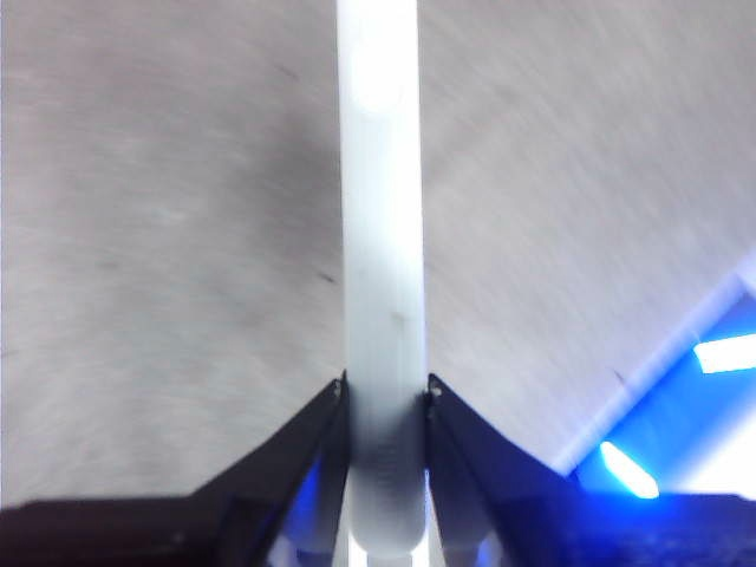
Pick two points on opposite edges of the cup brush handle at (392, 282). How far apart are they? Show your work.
True size ≈ 1.7 cm
Edges: (344, 284), (423, 282)
Size in the image = √((423 − 344)² + (284 − 282)²) = 79 px
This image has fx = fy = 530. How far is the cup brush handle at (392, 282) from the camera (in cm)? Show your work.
Depth = focal length × true size / size in the image = 530 × 1.7 / 79 = 11.4 cm
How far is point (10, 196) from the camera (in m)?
0.313
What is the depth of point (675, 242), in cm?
27.0
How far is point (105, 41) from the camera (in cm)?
32.0
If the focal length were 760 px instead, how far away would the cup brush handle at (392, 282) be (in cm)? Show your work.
Depth = focal length × true size / size in the image = 760 × 1.7 / 79 = 16.4 cm
